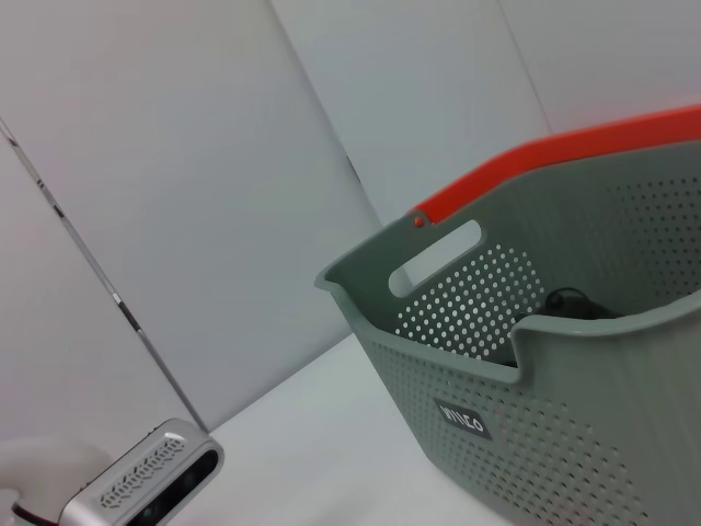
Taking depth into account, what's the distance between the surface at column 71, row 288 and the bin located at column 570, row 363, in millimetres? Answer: It comes to 711 mm.
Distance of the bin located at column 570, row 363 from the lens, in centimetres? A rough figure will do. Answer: Close to 30 cm.
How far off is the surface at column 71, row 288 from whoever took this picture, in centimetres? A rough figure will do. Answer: About 84 cm from the camera.
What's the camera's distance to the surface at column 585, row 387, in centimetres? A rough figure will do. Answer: Roughly 30 cm from the viewpoint.
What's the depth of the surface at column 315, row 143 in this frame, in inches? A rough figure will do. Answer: Approximately 38 in.
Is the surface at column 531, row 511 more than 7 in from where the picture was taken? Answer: yes
